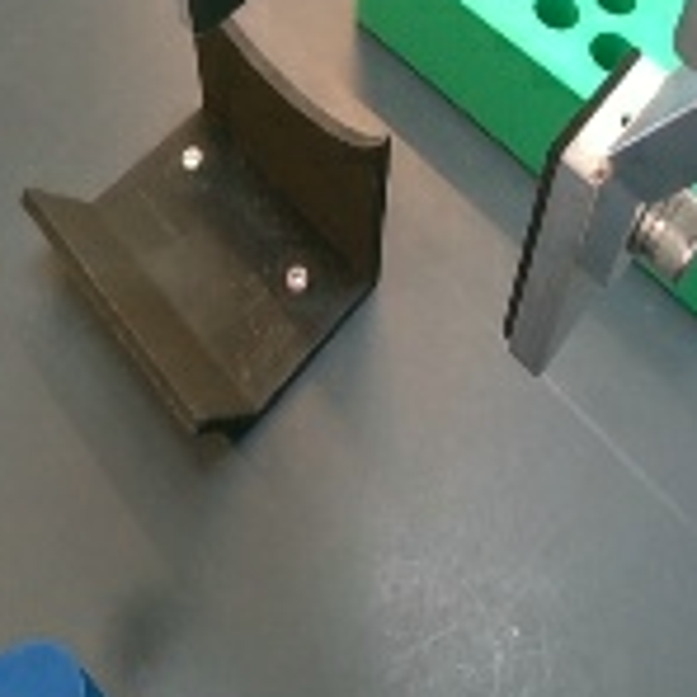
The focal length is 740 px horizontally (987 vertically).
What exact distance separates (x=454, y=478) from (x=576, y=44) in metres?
0.163

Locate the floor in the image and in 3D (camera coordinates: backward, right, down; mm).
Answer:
(496, 506), at (-306, 60, 48)

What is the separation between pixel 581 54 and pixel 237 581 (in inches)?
9.19

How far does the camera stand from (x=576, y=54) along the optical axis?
1.108ft

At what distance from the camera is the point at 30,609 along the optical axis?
0.283 m

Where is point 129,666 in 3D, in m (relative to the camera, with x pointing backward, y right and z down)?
(-0.277, -0.081, 0.088)

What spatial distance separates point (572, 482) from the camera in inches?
12.23

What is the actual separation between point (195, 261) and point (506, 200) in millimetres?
155

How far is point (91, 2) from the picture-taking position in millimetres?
414

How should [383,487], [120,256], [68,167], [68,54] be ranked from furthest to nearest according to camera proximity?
1. [68,54]
2. [68,167]
3. [120,256]
4. [383,487]

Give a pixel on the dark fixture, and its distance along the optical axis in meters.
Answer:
(214, 266), 0.337 meters

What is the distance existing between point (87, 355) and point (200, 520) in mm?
80

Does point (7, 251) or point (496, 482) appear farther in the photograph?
point (7, 251)

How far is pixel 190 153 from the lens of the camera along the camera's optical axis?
1.174ft

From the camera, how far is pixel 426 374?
328 mm

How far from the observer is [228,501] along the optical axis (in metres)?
0.303

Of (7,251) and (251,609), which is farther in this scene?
(7,251)

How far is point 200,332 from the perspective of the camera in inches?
12.76

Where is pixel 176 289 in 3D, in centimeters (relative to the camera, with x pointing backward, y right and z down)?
(-33.2, -7.8, -2.0)
